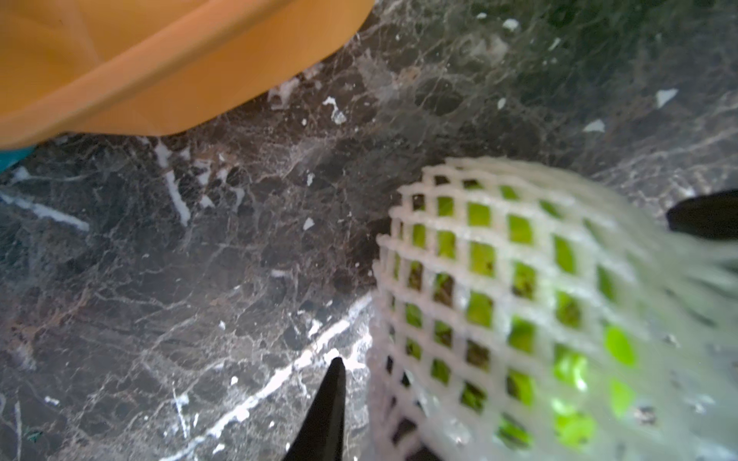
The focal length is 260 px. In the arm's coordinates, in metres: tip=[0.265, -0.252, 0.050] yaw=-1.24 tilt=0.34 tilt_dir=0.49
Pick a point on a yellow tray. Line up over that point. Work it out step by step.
Yellow tray: pixel (124, 66)
Going straight down, the gripper lands at: (366, 319)
Error right in the picture ≈ -0.050 m
Error up in the picture ≈ 0.087 m
Picture right, in the arm's axes = (cos(yaw), sin(yaw)) = (cos(-1.24), sin(-1.24)) = (0.325, -0.946)
Picture up, in the arm's axes = (-sin(yaw), cos(yaw)) = (0.946, 0.325)
Move = error right · picture right + error up · picture up = -0.050 · (0.325, -0.946) + 0.087 · (0.946, 0.325) = (0.066, 0.076) m
New position = tip + move = (0.265, -0.252) + (0.066, 0.076) = (0.331, -0.176) m
Distance to move = √(0.066² + 0.076²) = 0.101 m
Already lined up (within 0.02 m)? 0.101 ≥ 0.02, so no
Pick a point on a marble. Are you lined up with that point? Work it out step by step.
Marble: pixel (188, 250)
Going straight down, the gripper lands at: (366, 319)
Error right in the picture ≈ -0.092 m
Error up in the picture ≈ 0.033 m
Picture right, in the arm's axes = (cos(yaw), sin(yaw)) = (cos(-1.24), sin(-1.24)) = (0.325, -0.946)
Picture up, in the arm's axes = (-sin(yaw), cos(yaw)) = (0.946, 0.325)
Move = error right · picture right + error up · picture up = -0.092 · (0.325, -0.946) + 0.033 · (0.946, 0.325) = (0.001, 0.098) m
New position = tip + move = (0.265, -0.252) + (0.001, 0.098) = (0.266, -0.154) m
Distance to move = √(0.001² + 0.098²) = 0.098 m
Lined up (within 0.02 m)? 0.098 ≥ 0.02, so no
